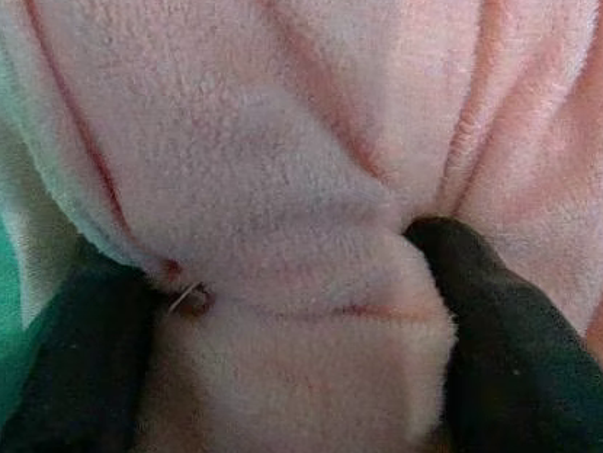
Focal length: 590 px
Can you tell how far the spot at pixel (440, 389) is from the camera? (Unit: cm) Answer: 7.5 cm.
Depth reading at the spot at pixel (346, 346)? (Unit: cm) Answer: 7.3 cm.
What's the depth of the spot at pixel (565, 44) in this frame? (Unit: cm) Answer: 9.1 cm.
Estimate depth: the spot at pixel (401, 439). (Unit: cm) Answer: 7.2 cm.
